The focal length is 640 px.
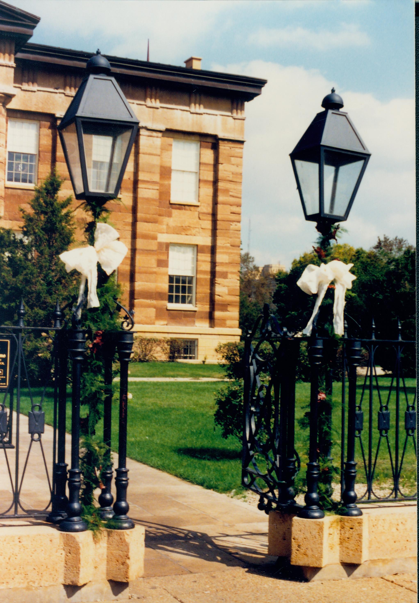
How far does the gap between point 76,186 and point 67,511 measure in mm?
2168

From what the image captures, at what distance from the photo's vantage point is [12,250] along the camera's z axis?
55.5ft

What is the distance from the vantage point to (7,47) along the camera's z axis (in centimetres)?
2000

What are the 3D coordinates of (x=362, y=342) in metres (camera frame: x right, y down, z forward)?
(1.18, 0.32, 4.99)

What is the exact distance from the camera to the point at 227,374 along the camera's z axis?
8.99m

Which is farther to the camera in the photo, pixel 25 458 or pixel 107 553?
pixel 25 458

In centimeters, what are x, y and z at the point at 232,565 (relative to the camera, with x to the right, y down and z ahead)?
(17, 193, 470)

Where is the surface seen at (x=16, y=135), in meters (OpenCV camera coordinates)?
(-6.67, -5.75, 22.31)

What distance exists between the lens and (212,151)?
25.2 m

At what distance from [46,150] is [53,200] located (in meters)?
6.09

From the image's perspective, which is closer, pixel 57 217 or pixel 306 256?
pixel 57 217

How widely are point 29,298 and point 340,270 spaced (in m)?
12.9

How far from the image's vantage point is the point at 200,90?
81.1 ft

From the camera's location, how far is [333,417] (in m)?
12.9

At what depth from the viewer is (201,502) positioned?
6.52 meters

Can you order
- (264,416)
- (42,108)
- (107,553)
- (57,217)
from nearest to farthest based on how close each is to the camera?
(107,553)
(264,416)
(57,217)
(42,108)

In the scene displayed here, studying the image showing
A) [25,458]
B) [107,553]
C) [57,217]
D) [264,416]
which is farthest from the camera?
[57,217]

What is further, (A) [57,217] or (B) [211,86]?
(B) [211,86]

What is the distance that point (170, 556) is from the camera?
15.9 feet

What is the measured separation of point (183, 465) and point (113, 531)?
4.13 metres

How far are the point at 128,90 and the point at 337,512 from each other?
71.4 ft

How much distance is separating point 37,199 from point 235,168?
1032cm

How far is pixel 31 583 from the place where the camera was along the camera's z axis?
3.83 metres
